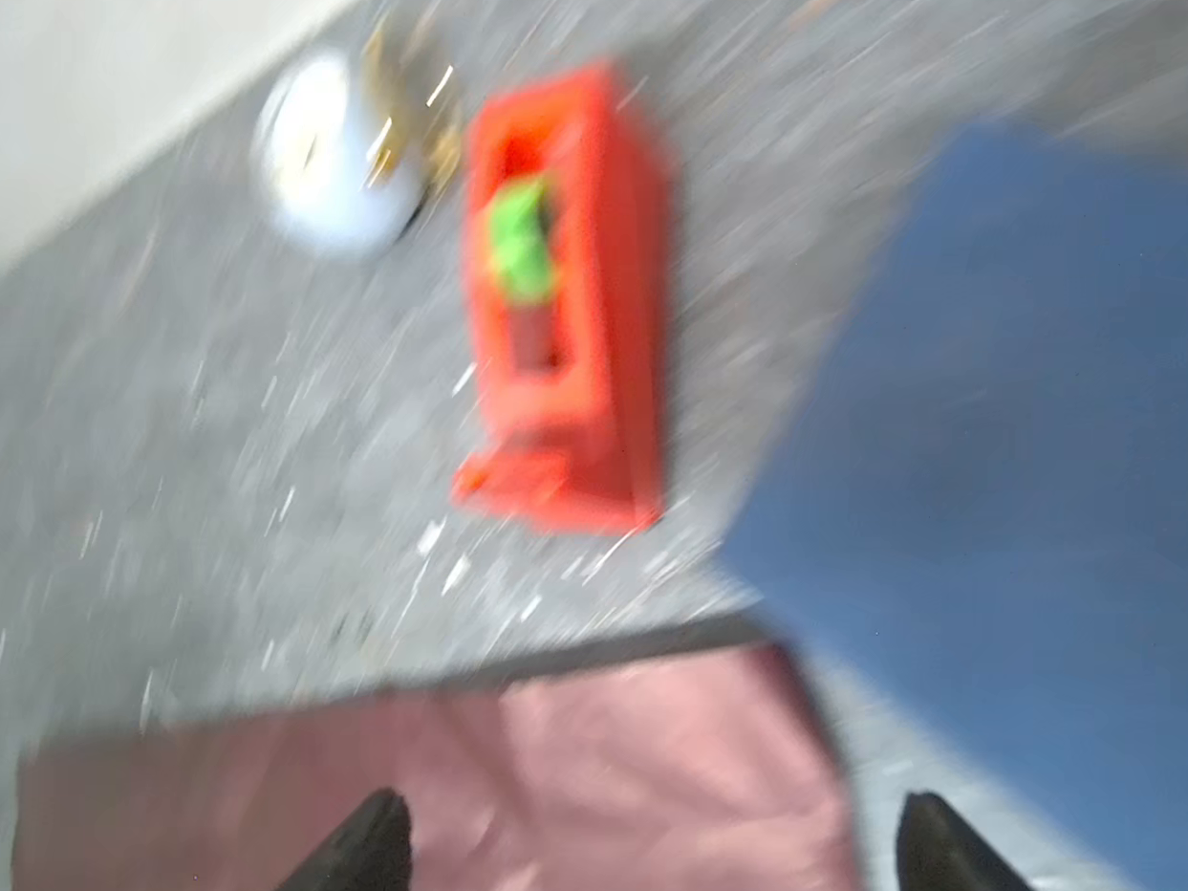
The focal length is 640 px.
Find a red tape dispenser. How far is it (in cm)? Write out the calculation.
Location: (566, 175)
Edges: (467, 296), (663, 299)
Size in pixels = sqrt((663 - 467)^2 + (299 - 296)^2) = 196 px
True size: about 7.5 cm
Depth = focal length * true size / size in pixels = 640 * 7.5 / 196 = 24.5 cm
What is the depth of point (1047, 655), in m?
0.14
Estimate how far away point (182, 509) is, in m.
0.41
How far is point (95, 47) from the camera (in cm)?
44.8
